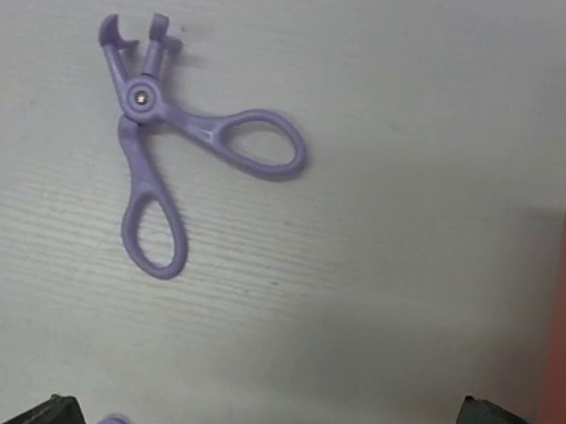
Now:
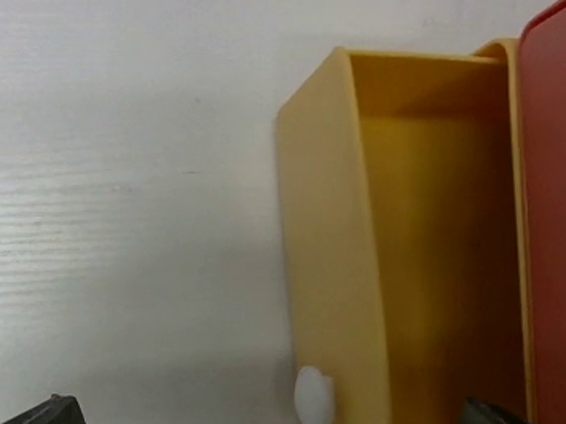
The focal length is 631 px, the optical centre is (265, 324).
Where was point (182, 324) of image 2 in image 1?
[495, 332]
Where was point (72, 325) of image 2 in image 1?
[412, 309]
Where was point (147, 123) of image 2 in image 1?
[512, 172]
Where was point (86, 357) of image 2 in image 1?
[415, 336]
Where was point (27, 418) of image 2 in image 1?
on the gripper
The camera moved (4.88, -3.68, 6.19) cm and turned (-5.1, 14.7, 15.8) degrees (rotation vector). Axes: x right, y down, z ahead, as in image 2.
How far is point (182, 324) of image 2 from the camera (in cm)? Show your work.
In image 1: (495, 332)
Lens distortion: small
Corrected for the turn = (495, 332) rotated by (5.1, -14.7, -15.8) degrees = (313, 239)
Shift in x = 313 - 182 = 131 px
Pixels from centre = 313 - 265 = 48 px
Depth = (focal length × move right - pixels from centre × move ahead) / shift = (631 × 4.88 - 48 × 6.19) / 131 = (3079.28 - 297.12) / 131 = 2782.16 / 131 = 21.2 cm
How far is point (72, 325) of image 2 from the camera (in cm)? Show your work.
In image 1: (412, 309)
Lens distortion: small
Corrected for the turn = (412, 309) rotated by (5.1, -14.7, -15.8) degrees = (233, 237)
Shift in x = 233 - 72 = 161 px
Pixels from centre = 233 - 265 = -32 px
Depth = (focal length × move right - pixels from centre × move ahead) / shift = (631 × 4.88 - (-32) × 6.19) / 161 = (3079.28 - (-198.08)) / 161 = 3277.36 / 161 = 20.4 cm
